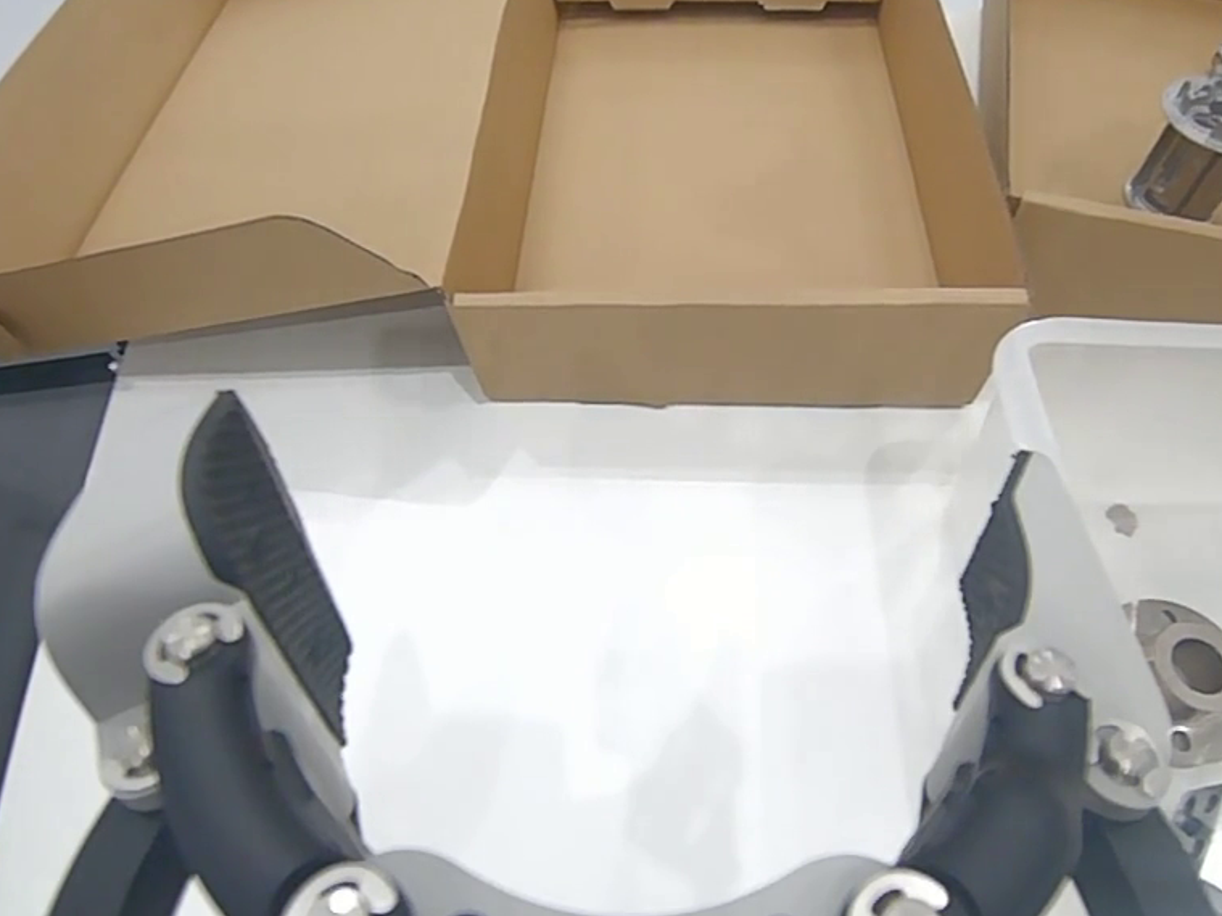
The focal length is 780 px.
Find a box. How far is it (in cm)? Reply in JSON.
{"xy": [668, 136], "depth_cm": 41.6}
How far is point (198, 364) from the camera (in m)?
0.358
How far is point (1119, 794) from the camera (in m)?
0.079
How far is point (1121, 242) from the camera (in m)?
0.297
